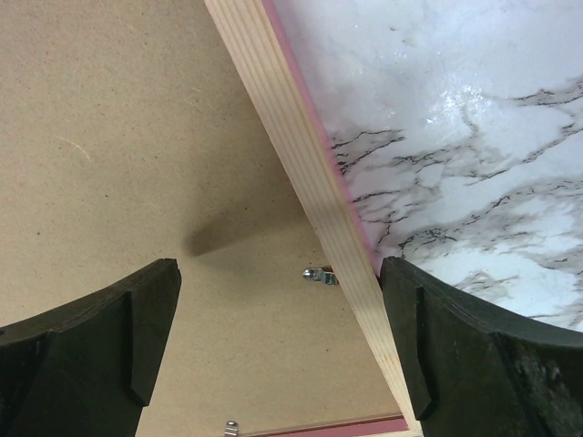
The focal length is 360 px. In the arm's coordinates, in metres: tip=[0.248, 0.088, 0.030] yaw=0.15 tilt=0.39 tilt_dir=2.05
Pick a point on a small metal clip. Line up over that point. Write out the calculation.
Small metal clip: pixel (322, 275)
Spot straight below the gripper: (282, 255)
Gap right in the image ≈ 0.018 m
Gap up in the image ≈ -0.009 m
Image right, in the arm's axes = (cos(yaw), sin(yaw)) = (cos(0.15), sin(0.15)) = (0.989, 0.149)
Image up, in the arm's axes = (-sin(yaw), cos(yaw)) = (-0.149, 0.989)
Move = gap right × image right + gap up × image up = 0.018 × (0.989, 0.149) + (-0.009) × (-0.149, 0.989) = (0.019, -0.006) m
Target = tip + move = (0.248, 0.088) + (0.019, -0.006) = (0.267, 0.082) m
Distance to move = √(0.019² + (-0.006)²) = 0.01992 m
Lined up before moving (within 0.02 m)? 0.01992 < 0.02, so yes
